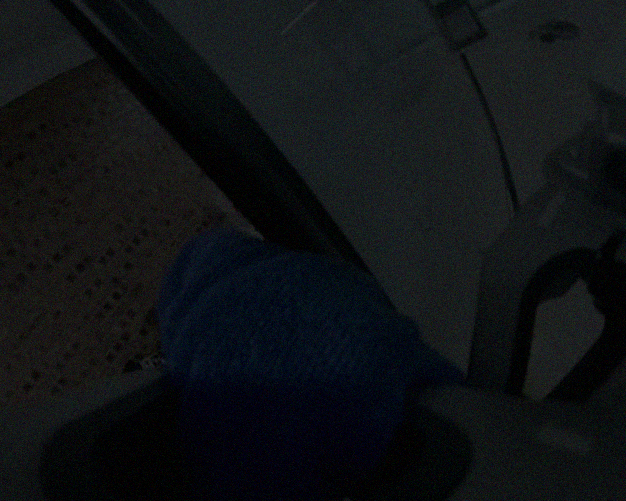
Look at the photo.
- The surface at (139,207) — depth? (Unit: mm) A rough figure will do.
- 1172 mm
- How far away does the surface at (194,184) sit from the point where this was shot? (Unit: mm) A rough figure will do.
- 1454 mm
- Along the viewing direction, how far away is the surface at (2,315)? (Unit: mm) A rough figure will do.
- 623 mm
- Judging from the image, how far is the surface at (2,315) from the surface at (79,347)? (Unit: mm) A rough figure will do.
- 358 mm
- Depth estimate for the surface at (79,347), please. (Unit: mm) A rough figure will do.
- 863 mm
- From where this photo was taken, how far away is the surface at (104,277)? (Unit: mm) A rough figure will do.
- 999 mm
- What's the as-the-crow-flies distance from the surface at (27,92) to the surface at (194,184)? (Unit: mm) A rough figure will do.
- 1050 mm
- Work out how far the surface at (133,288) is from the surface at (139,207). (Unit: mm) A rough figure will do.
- 416 mm
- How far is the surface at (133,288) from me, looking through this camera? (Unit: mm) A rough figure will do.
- 1102 mm
